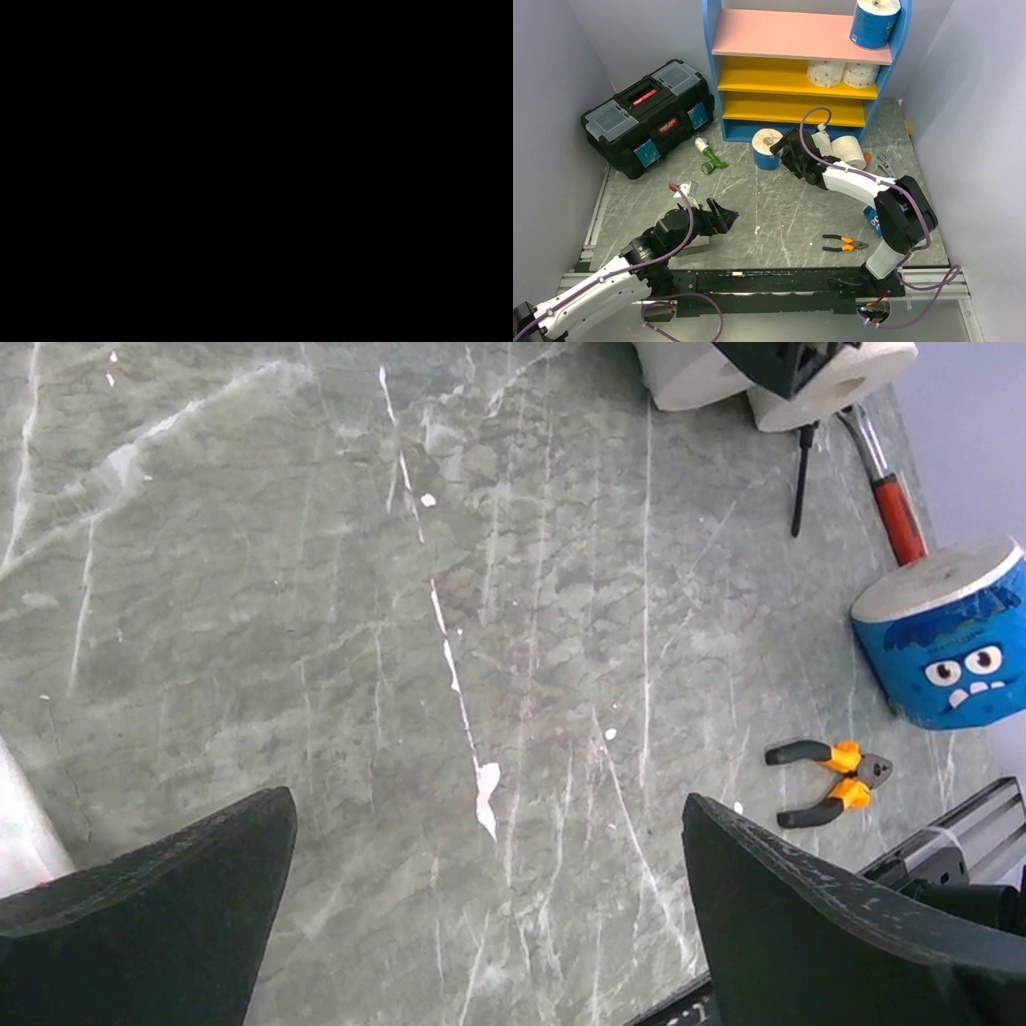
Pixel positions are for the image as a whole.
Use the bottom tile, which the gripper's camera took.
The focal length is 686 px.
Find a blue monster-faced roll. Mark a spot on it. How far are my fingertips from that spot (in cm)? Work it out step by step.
Where the fingertips would meet: at (484, 807), depth ≈ 14.9 cm
Blue monster-faced roll: at (958, 633), depth ≈ 45.7 cm
Ahead = object depth − fingertip depth = 45.7 − 14.9 = 30.8 cm
Right of the fingertips ≈ 30.7 cm
Down from the fingertips ≈ -8.0 cm
Straight-line distance = √(ahead² + right² + down²) = √(30.8² + 30.7² + (-8.0)²) = 44.2 cm
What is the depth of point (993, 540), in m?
0.48
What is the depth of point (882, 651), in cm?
50.2
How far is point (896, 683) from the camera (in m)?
0.51
